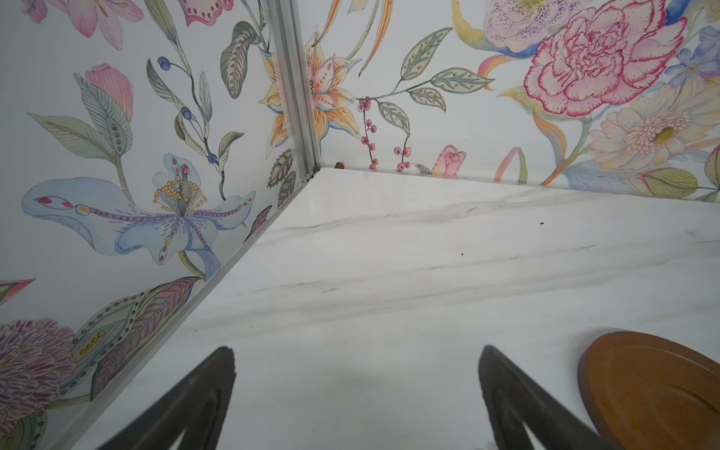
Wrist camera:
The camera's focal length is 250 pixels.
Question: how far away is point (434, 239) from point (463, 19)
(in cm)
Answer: roughly 29.8 centimetres

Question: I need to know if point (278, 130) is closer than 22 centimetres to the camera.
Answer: No

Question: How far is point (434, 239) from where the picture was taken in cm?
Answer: Its depth is about 31.1 centimetres.

